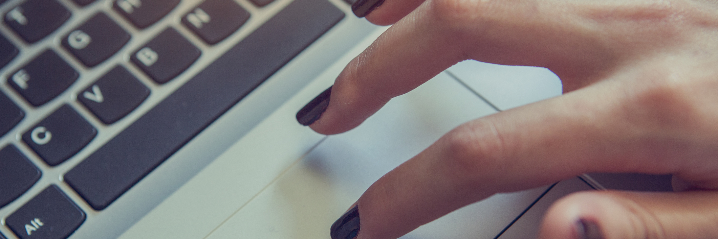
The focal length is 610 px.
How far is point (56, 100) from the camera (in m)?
0.149
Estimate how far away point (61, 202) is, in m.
0.139
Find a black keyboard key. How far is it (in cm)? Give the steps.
Position in the image: (60, 136)
Edge pixels: (30, 146), (89, 124)
Size in pixels = sqrt((89 - 30)^2 + (146 - 124)^2) = 63 px
Real size ≈ 1.5 cm
Distance from the camera = focal length * real size / size in pixels = 610 * 1.5 / 63 = 14.5 cm
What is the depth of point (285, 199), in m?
0.143
